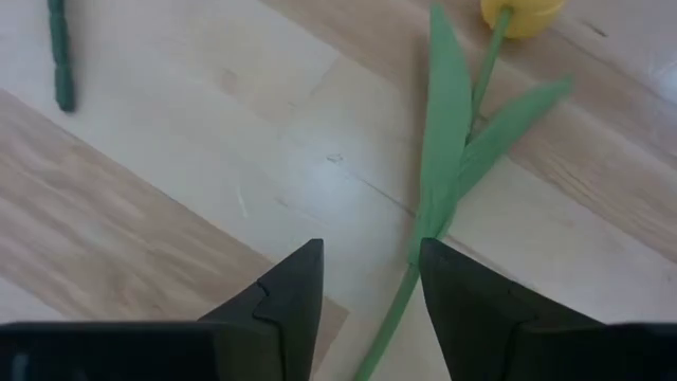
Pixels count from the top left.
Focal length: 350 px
Q1. If I push the leaf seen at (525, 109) from its right side, will it move away from the centre or toward the centre of the photo?
[A] away from the centre
[B] toward the centre
A1. B

Q2. If this image were projected onto a see-through screen, is the leaf on the right or left for viewers on the projector's side?
[A] right
[B] left
A2. A

